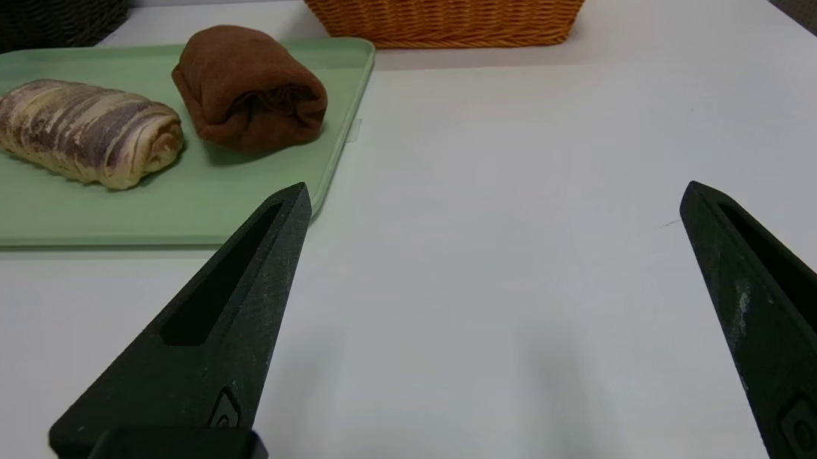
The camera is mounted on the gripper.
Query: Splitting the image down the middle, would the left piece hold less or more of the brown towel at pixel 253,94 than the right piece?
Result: More
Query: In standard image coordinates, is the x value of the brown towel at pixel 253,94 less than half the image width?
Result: Yes
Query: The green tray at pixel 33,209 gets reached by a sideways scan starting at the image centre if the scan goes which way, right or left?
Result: Left
